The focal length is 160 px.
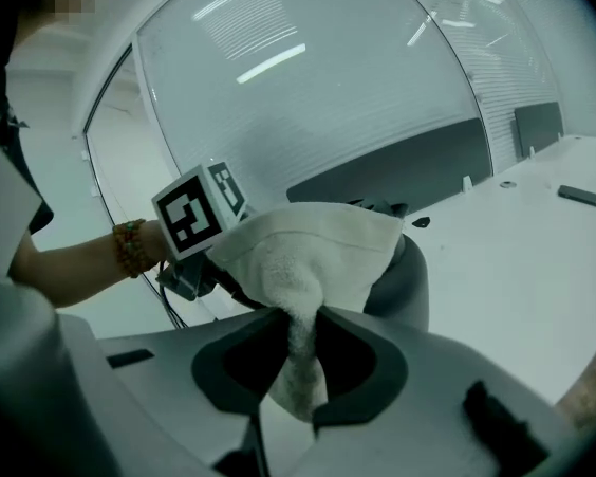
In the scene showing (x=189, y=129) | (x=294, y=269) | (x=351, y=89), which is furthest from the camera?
(x=189, y=129)

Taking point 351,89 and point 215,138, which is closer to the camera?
point 351,89

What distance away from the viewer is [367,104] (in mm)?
399

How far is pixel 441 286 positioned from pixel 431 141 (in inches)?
17.89

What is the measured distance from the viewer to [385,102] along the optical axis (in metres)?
0.38

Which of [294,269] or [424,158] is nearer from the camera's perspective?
[294,269]

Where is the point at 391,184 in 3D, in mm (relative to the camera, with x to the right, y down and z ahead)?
(299, -170, 448)

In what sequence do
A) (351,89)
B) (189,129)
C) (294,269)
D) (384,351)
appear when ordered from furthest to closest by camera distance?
(189,129), (351,89), (294,269), (384,351)

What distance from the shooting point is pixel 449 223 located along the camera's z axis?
34.2cm

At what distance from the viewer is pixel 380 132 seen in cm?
43.4

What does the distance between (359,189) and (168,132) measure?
2.617 feet

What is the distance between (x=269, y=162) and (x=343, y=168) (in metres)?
0.25

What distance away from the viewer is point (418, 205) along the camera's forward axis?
1.527 feet

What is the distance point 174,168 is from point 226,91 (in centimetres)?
37.3

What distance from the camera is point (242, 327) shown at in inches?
2.77

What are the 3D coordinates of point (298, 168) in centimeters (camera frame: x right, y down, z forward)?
(0.1, -24.0, 51.8)

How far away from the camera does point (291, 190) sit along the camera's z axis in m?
0.50

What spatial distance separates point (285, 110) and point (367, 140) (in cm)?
29.1

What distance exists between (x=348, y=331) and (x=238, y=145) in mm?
618

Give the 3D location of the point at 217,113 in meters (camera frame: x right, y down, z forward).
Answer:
(-0.300, -0.451, 0.452)

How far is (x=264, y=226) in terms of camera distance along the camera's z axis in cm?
10.2

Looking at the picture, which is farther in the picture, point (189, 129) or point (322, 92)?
point (189, 129)

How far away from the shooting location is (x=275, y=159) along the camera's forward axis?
511mm
